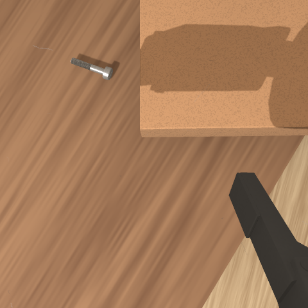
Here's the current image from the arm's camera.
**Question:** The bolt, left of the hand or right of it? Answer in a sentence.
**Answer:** From the hand's current position, the bolt is to the left.

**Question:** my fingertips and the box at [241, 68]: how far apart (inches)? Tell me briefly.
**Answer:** The box sits 4.9 inches from the gripper's fingertips.

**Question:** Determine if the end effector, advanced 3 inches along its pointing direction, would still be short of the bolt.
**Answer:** yes

